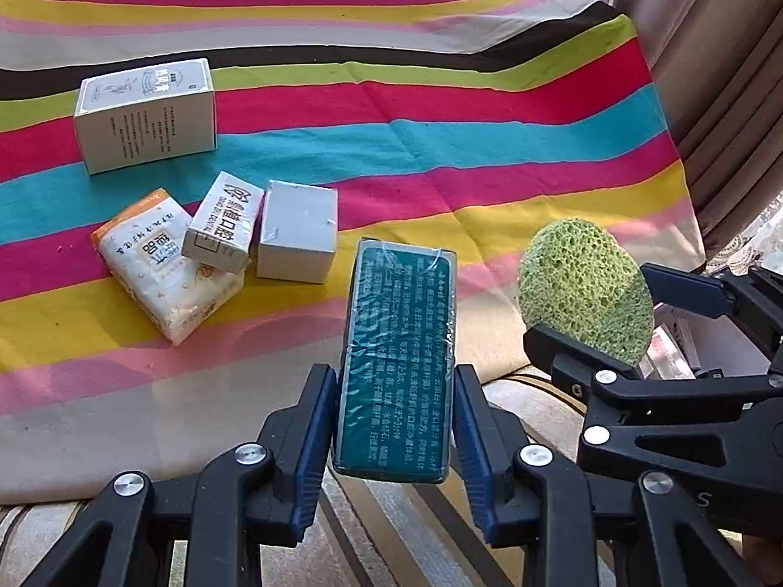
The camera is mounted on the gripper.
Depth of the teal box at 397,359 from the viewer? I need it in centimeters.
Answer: Its depth is about 11.0 cm.
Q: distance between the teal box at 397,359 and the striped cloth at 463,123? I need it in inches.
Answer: ~13.0 in
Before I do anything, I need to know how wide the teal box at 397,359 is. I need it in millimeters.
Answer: Best guess: 30 mm.
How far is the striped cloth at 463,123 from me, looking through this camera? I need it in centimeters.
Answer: 38.8 cm.
